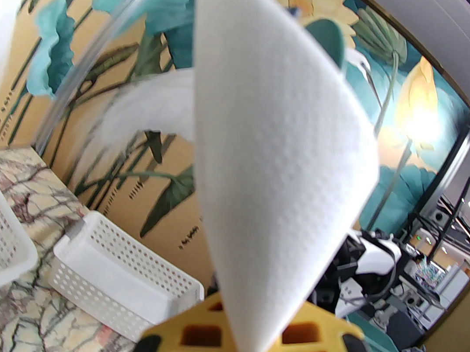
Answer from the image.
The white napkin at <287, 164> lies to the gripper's right.
